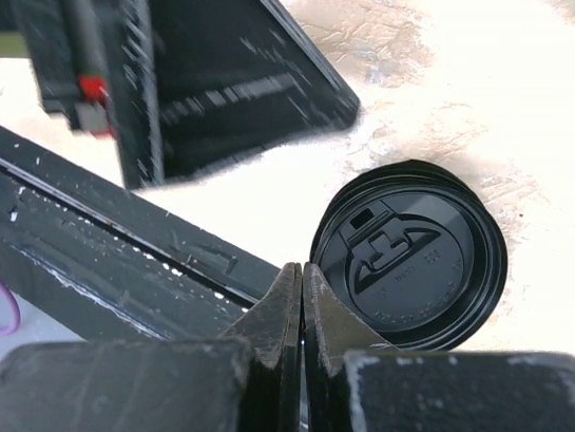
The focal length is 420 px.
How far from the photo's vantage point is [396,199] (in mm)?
190

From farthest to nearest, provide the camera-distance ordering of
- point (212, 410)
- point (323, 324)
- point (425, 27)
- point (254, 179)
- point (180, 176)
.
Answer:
point (254, 179), point (425, 27), point (180, 176), point (323, 324), point (212, 410)

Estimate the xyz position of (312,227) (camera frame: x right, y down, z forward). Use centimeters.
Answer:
(1.7, 0.8, 27.6)

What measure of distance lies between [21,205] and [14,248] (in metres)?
0.044

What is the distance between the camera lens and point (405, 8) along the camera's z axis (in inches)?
8.88

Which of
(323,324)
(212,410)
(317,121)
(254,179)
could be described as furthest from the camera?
(254,179)

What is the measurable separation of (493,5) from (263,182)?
0.167 meters

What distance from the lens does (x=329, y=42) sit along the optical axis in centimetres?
24.6

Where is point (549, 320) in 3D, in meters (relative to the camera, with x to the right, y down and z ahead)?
(0.150, 0.060, 0.228)

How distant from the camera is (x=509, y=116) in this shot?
0.216 meters

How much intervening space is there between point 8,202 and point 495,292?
1.339 feet

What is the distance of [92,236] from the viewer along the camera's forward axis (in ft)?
1.171

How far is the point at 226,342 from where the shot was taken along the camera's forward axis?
0.113 feet

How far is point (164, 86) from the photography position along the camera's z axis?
4.46 inches

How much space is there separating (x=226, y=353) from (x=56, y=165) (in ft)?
1.261

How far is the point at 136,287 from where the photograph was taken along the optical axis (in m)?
0.346

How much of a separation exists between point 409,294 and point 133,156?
0.449 ft

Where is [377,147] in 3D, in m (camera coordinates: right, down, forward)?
(0.054, -0.041, 0.248)

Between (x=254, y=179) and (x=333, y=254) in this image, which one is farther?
(x=254, y=179)

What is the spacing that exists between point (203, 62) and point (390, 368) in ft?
0.342

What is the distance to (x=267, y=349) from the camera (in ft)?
0.244

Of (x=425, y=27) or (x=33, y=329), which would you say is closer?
(x=425, y=27)

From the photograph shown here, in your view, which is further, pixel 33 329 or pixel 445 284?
pixel 33 329
